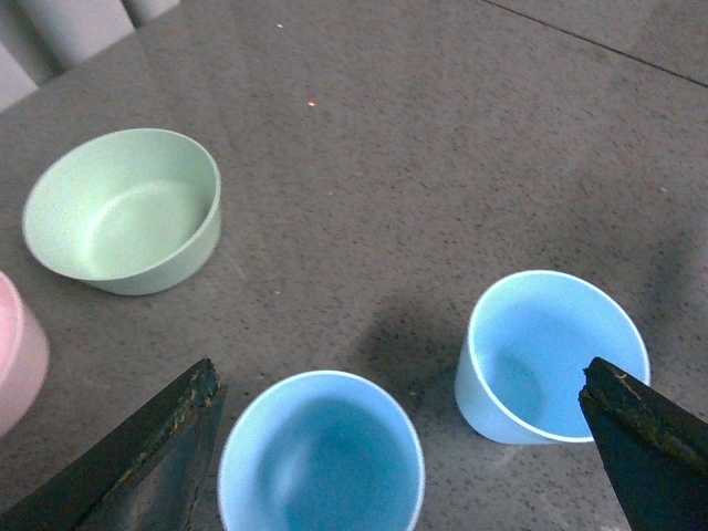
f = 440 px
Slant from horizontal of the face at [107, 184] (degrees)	71 degrees
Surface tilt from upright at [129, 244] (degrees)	87 degrees
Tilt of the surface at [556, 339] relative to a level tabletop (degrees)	82 degrees
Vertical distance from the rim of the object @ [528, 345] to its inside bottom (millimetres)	81 millimetres
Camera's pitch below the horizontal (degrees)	61 degrees
